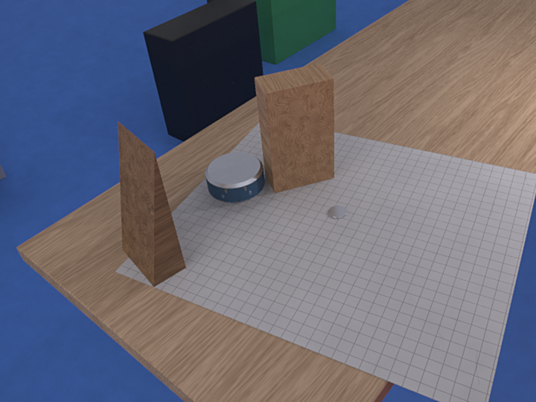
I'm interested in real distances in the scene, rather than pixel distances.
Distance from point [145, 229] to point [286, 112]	234 millimetres
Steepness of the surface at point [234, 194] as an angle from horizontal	90°
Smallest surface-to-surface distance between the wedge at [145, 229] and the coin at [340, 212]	205 millimetres
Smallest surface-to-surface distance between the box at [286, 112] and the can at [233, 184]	5 millimetres
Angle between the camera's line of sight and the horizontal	40°
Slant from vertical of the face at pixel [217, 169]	90°
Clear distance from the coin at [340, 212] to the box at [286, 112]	60 millimetres
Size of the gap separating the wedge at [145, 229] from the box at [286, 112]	173 millimetres
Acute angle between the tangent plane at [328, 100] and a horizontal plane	90°
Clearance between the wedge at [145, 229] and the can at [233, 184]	101 millimetres
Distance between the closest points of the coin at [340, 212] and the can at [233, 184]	105 millimetres
